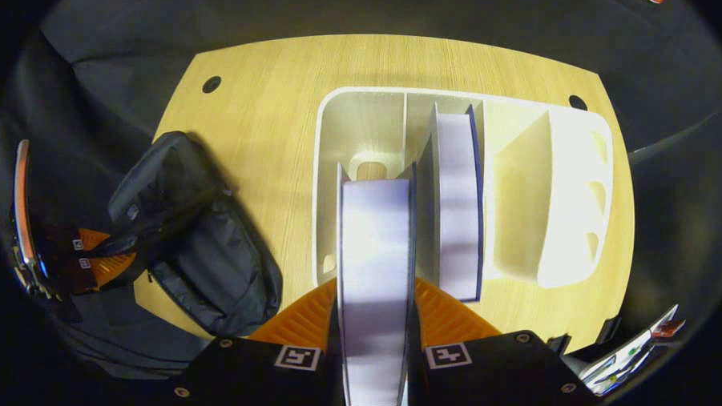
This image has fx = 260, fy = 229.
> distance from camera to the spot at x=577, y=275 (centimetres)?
21.1 cm
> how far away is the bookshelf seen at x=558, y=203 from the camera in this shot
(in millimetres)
214 mm
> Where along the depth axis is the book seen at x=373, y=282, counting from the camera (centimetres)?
11.0 cm
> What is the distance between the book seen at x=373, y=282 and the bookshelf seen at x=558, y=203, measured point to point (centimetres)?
22.7 cm
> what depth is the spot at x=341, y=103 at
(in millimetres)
247 mm
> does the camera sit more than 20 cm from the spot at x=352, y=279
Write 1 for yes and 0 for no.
0
